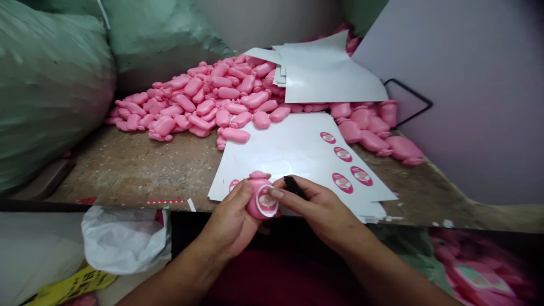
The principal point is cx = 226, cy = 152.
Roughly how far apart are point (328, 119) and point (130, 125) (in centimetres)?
60.3

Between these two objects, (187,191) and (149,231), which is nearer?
(187,191)

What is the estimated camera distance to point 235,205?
0.17 m

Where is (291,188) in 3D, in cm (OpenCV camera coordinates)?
(8.1, 5.9, 16.5)

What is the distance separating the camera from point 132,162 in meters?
0.38

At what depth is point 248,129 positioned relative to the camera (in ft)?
1.20

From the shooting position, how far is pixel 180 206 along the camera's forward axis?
0.918ft

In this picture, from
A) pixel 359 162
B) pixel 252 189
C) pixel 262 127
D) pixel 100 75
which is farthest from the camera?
pixel 100 75

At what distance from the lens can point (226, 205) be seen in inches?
6.89

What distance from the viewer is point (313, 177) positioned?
10.06 inches

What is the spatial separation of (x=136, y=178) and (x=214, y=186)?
8.69 inches

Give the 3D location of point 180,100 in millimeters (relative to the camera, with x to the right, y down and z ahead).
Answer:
(-141, -216, 409)

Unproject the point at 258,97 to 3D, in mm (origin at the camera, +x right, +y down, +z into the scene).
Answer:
(94, -216, 388)

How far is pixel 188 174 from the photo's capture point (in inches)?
12.91

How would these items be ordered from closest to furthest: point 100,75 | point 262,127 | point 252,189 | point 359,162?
point 252,189 < point 359,162 < point 262,127 < point 100,75

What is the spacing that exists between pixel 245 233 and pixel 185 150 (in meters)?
0.29

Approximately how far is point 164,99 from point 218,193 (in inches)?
19.24

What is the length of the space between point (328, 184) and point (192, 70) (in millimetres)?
594

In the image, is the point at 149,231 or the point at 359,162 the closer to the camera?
the point at 359,162

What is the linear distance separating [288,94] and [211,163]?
32.6cm

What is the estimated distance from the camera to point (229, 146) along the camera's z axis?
1.098 ft

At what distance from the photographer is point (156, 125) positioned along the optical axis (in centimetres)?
37.7

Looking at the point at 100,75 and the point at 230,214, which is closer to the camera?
the point at 230,214
